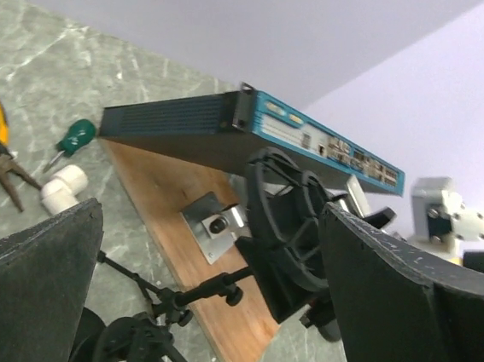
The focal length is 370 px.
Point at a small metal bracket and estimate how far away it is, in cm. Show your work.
Position in the image: (204, 213)
Endpoints: (202, 197), (231, 246)
Apparent span = √((231 − 202)² + (246 − 197)²) = 57 px
Actual span ≈ 10.0 cm
Depth = focal length × actual span / apparent span = 370 × 10.0 / 57 = 64.9 cm
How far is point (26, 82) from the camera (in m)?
0.508
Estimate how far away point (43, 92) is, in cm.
52.2
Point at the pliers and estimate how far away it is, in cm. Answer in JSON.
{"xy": [1, 163], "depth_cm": 42.8}
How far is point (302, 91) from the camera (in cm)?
103.6
